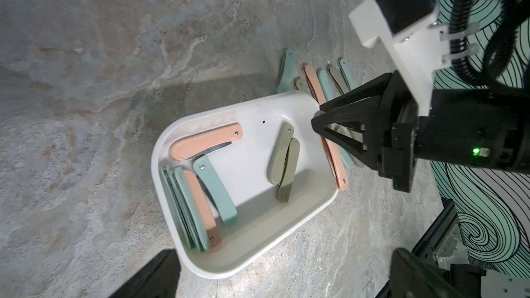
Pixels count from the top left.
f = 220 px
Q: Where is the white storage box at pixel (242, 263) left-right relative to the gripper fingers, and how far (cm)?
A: 4.3 centimeters to the left
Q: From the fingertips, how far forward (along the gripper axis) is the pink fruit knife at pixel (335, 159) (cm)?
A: Approximately 22.8 centimeters
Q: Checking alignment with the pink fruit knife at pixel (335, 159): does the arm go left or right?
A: Right
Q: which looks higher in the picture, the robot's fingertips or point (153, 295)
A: The robot's fingertips
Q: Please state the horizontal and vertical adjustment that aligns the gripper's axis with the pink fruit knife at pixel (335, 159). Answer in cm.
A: 8.5 centimeters to the right and 9.8 centimeters down
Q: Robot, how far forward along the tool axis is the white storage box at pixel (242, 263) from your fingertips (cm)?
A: Approximately 8.7 centimeters
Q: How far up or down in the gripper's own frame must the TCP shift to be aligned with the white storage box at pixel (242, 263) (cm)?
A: 13.1 centimeters down
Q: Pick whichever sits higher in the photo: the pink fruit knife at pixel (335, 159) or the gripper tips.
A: The pink fruit knife at pixel (335, 159)
